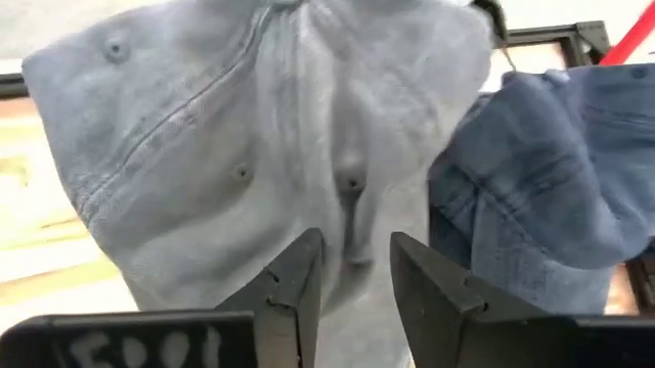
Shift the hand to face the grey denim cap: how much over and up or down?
40 mm to the left, 38 mm up
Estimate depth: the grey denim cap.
approximately 124 mm
